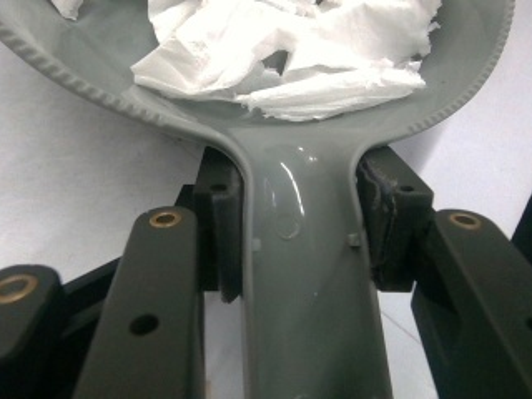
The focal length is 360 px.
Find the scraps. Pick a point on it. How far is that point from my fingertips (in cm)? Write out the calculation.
Where the fingertips would meet: pixel (287, 184), depth: about 10.8 cm
Scraps: pixel (293, 50), depth: about 10.9 cm
Forward = object depth - fingertip depth = 10.9 - 10.8 = 0.1 cm
Right of the fingertips: about 0.2 cm
Down from the fingertips: about -4.0 cm
Total distance = sqrt(forward^2 + right^2 + down^2) = sqrt(0.1^2 + 0.2^2 + (-4.0)^2) = 4.0 cm
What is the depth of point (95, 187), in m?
0.116
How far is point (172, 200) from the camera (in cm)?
12.1
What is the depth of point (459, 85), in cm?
10.8
